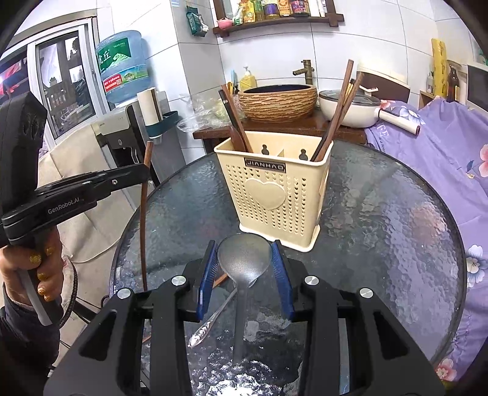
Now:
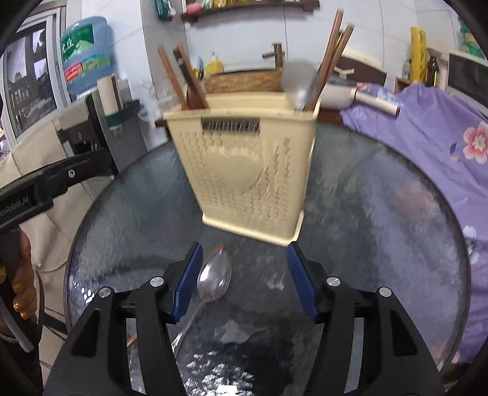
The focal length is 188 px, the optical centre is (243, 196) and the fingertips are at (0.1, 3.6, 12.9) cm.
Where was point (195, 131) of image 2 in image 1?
[239, 166]
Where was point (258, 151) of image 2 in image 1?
[284, 184]
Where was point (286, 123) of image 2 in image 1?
[304, 167]
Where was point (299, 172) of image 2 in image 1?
[314, 199]
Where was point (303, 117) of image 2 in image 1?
[316, 163]
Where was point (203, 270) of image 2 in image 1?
[238, 266]
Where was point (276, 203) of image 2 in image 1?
[296, 221]
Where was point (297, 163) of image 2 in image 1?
[312, 193]
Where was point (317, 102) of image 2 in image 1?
[328, 148]
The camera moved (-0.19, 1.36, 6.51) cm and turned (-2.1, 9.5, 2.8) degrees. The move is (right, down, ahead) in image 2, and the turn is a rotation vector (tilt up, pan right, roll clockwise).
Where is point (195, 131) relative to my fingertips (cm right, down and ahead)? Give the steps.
Same point in image 1: (239, 166)
Lens distortion: too large to triangulate
Estimated depth ≈ 16.0 cm
Right of the camera ≈ -4.4 cm
Down from the camera ≈ -6.0 cm
Offset = (right, down, depth) - fingertips = (-4.4, -6.0, 16.0) - (0.1, 3.6, 12.9) = (-4.5, -9.6, 3.1) cm
Between the fingers? no
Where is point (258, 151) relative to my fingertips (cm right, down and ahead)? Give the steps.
Same point in image 1: (284, 184)
Lens distortion: small
Corrected for the turn = (284, 184) rotated by (2.1, -9.5, -2.8) degrees = (252, 176)
Parallax in y = 176 - 151 = 25 px
Pixels from centre = 176 - 196 = -20 px
Depth = (focal length · move down - pixels from centre · move ahead) / parallax = (188 · 1.36 - (-20) · 6.51) / 25 = (255.68 - (-130.2)) / 25 = 385.88 / 25 = 15.4 cm
Right of the camera = (x - centre x) · depth / focal length = (258 - 243) · 15.4 / 188 = 1.2 cm
Down from the camera = (y - centre y) · depth / focal length = (151 - 196) · 15.4 / 188 = -3.7 cm
Offset = (right, down, depth) - fingertips = (1.2, -3.7, 15.4) - (0.1, 3.6, 12.9) = (1.1, -7.3, 2.5) cm
Between the fingers? no
